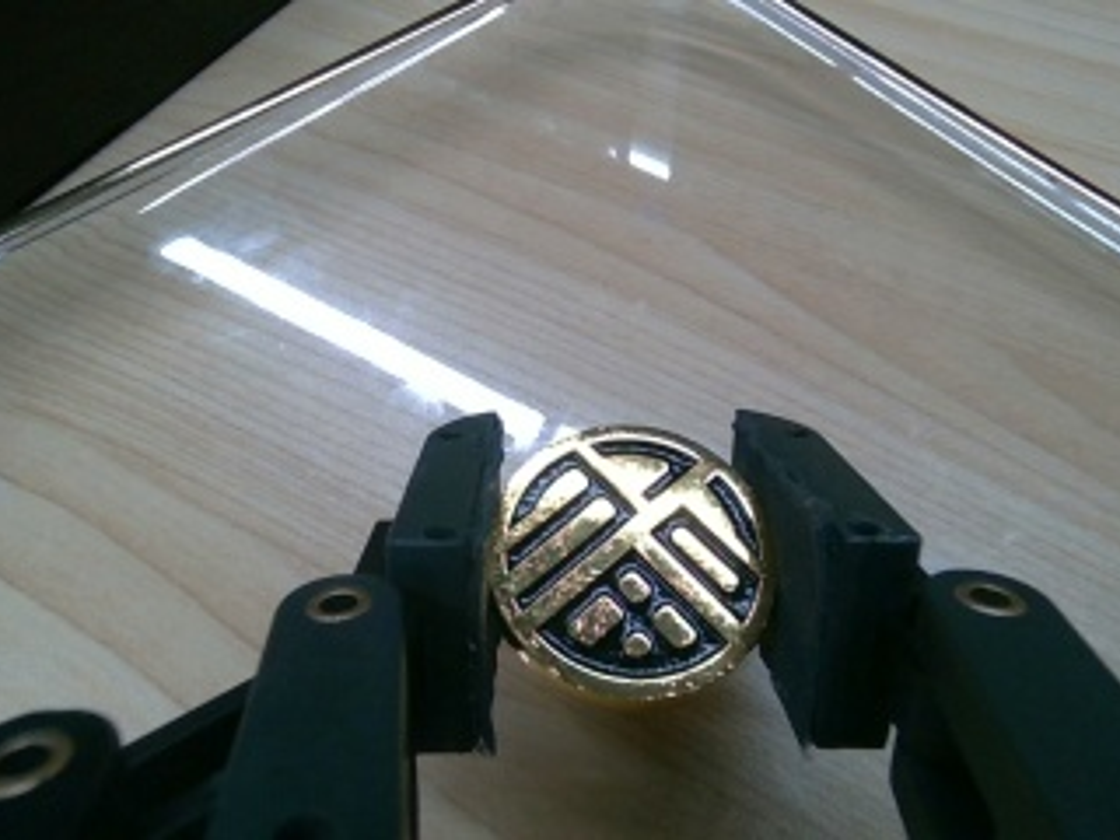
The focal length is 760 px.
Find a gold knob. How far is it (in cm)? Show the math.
Location: (628, 565)
Opposite edges: (630, 428), (630, 698)
Size in pixels = 698 − 428 = 270 px
Actual size ≈ 2.8 cm
Depth = focal length × actual size / size in pixels = 760 × 2.8 / 270 = 7.9 cm
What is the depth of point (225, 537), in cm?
12.6
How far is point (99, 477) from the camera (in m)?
0.132
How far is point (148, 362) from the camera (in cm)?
14.5
